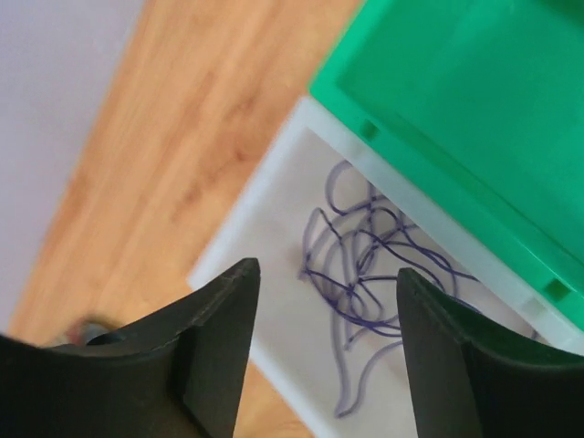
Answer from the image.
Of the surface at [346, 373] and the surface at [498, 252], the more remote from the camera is the surface at [346, 373].
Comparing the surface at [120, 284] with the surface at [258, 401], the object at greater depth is the surface at [120, 284].
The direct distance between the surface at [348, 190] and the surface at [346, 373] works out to 0.105 meters.
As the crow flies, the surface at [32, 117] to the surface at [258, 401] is 0.293 meters.
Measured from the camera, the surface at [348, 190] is 0.239 meters away.
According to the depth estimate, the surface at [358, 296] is 0.242 meters from the camera.
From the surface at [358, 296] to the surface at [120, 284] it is 0.246 meters.
